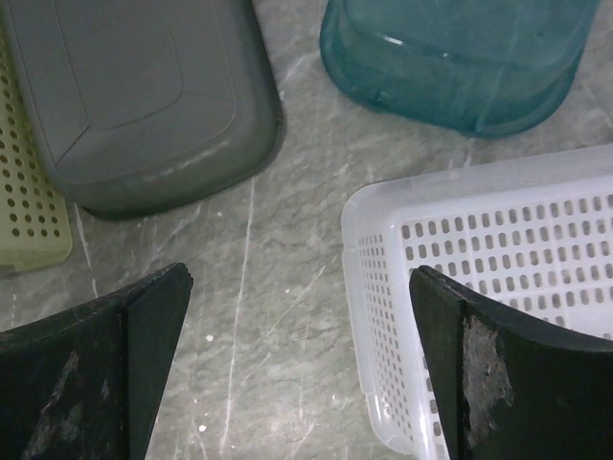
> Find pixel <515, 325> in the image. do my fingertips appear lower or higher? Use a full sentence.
In the image, the fingertips appear higher than pixel <515, 325>.
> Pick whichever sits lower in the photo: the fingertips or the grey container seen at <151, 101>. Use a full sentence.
The fingertips are lower in the photo.
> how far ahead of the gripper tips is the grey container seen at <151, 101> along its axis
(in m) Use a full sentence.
Ignoring sideways offset, the grey container seen at <151, 101> is ahead of the fingertips along the gripper's pointing direction by 0.230 metres.
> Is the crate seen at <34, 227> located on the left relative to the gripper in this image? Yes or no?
yes
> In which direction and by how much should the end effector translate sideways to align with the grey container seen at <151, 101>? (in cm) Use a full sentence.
The TCP must translate sideways to align with the grey container seen at <151, 101>, by 14.9 centimetres to the left.
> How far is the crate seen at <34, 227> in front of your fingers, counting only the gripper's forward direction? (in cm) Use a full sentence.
Moving straight along its axis, the tool tip reaches the level of the crate seen at <34, 227> after 15.8 centimetres.
